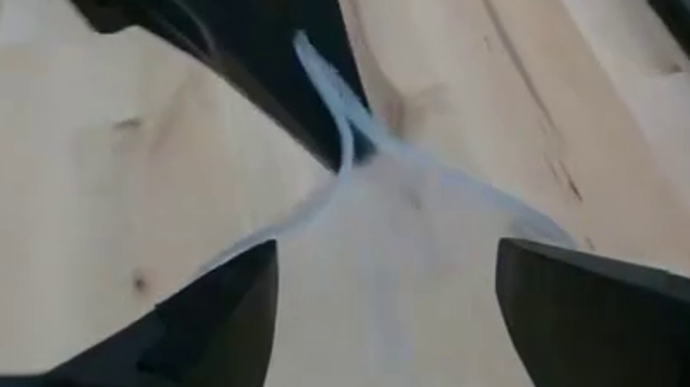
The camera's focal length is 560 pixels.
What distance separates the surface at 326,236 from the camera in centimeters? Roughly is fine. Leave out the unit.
27
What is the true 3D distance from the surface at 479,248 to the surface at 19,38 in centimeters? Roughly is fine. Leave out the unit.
30
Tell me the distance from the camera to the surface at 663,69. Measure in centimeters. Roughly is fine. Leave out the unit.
32
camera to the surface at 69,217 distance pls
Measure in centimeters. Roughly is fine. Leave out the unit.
28
